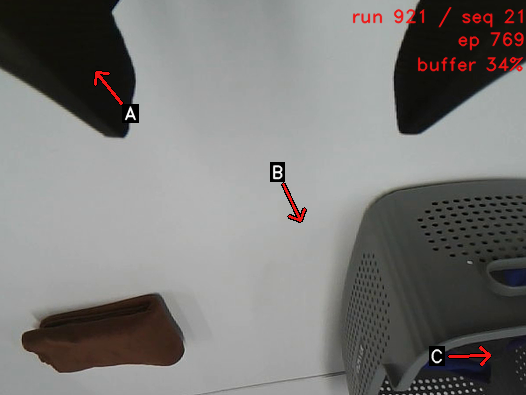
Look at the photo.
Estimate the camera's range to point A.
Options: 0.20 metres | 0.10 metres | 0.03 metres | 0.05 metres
0.10 metres

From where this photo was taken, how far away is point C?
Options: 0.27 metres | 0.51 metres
0.51 metres

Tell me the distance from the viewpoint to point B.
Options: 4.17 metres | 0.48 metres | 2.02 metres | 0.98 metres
0.48 metres

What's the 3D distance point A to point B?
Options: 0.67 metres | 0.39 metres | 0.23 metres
0.39 metres

